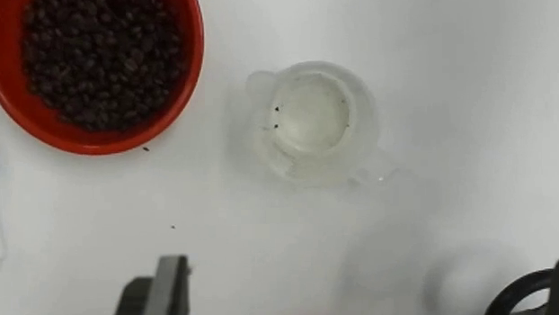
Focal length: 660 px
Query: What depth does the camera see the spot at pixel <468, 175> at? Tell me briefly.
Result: 20.8 inches.
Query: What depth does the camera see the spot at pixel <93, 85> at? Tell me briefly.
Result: 19.6 inches.
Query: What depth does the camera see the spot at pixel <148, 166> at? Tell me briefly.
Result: 21.1 inches.
